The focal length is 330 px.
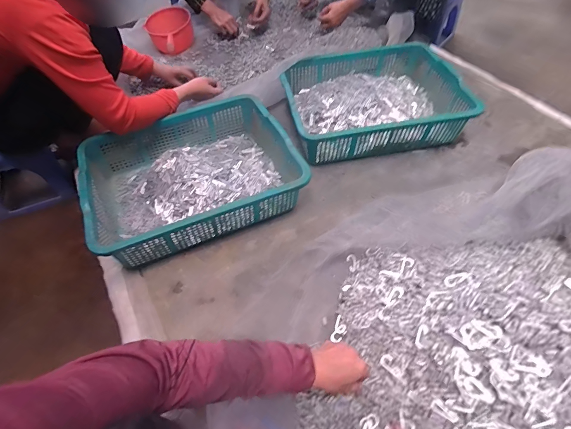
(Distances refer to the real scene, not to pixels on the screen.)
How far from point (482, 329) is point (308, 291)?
0.982 feet

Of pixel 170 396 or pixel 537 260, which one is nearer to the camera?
pixel 170 396

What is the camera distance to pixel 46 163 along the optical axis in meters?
1.062

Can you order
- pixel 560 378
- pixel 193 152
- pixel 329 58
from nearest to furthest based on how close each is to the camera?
pixel 560 378, pixel 193 152, pixel 329 58

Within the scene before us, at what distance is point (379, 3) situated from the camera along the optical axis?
4.757 ft

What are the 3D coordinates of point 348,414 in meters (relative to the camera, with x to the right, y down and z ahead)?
(0.100, 0.320, 0.545)

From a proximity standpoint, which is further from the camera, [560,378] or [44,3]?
[44,3]

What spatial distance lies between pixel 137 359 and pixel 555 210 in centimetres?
67.2

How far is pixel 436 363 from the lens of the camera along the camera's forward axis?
0.549 meters

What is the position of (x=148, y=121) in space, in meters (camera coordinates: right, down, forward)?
(-0.355, -0.240, 0.833)

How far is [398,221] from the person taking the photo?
2.571 feet

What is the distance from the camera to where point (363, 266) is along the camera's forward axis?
71.2 cm

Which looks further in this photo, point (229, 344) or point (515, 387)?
point (515, 387)

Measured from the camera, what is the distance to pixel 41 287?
850mm

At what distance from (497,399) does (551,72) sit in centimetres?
144.1

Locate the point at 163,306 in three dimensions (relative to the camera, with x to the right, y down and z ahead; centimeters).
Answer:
(-25.3, 18.9, 67.8)

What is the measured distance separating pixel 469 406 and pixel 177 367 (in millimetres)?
432

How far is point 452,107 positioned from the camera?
3.122 ft

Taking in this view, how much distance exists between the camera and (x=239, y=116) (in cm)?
95.5

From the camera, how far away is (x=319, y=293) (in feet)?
2.235

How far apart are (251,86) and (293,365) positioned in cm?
83.2

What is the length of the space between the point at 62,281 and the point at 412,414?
882 mm

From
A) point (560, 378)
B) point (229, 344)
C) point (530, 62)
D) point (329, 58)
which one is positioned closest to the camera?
point (229, 344)
